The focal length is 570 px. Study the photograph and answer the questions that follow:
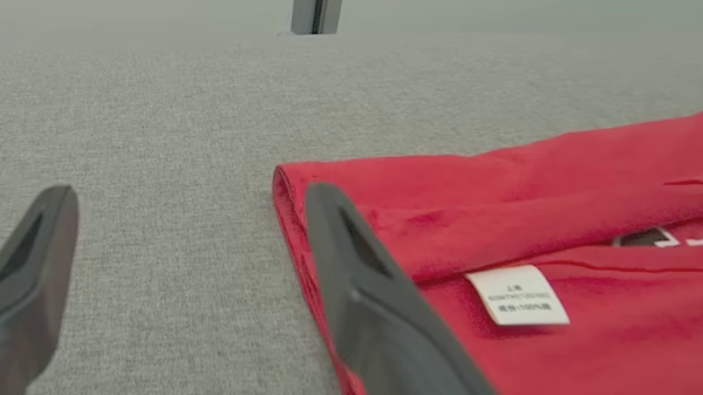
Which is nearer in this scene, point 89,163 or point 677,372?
point 677,372

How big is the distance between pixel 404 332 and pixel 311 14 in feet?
2.431

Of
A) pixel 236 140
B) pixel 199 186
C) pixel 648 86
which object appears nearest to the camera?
pixel 199 186

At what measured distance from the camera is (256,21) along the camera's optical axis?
0.751m

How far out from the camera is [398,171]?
267mm

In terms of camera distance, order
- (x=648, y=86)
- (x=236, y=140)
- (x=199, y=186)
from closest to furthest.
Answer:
(x=199, y=186) → (x=236, y=140) → (x=648, y=86)

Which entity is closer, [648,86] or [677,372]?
[677,372]

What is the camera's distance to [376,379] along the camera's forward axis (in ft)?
0.259

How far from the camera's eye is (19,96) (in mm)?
315

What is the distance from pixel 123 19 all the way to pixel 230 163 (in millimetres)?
515

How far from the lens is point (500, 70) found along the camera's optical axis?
1.404 feet

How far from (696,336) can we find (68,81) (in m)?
0.341

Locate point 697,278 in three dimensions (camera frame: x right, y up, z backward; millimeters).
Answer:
(132, -31, -262)

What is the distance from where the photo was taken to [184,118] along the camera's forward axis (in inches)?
12.22

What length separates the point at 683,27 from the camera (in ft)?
2.978

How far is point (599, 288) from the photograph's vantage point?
246 millimetres

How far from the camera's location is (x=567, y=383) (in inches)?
8.23

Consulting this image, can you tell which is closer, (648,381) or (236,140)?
(648,381)

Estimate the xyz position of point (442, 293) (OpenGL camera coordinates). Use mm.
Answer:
(32, -35, -230)

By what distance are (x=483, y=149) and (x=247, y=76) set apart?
152 mm

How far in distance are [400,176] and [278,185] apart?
0.177ft

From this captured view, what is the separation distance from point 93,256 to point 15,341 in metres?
0.161

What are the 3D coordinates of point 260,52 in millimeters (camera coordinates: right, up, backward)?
(-66, 107, -417)
